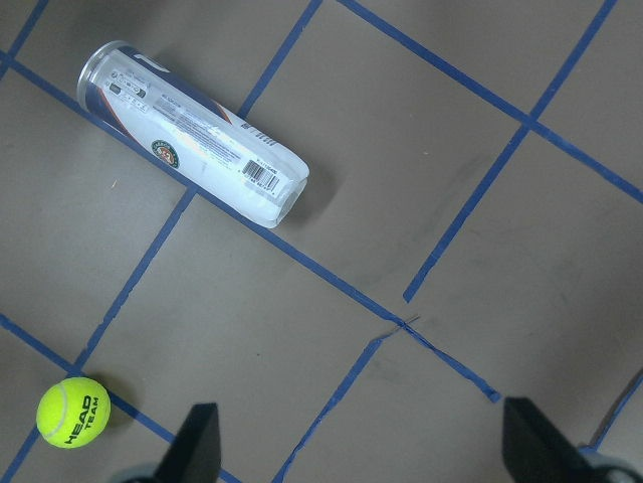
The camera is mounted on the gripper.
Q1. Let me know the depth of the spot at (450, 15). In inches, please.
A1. 18

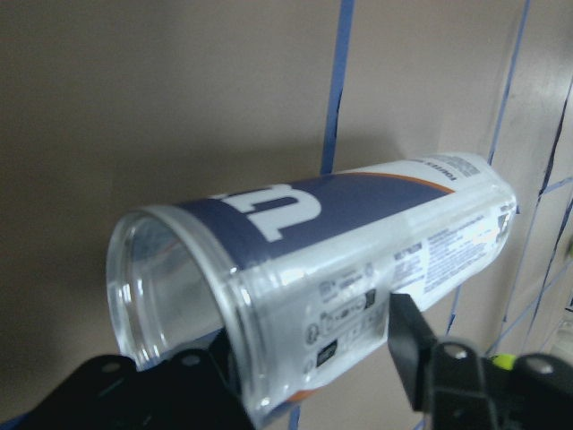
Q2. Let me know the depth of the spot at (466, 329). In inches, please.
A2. 20

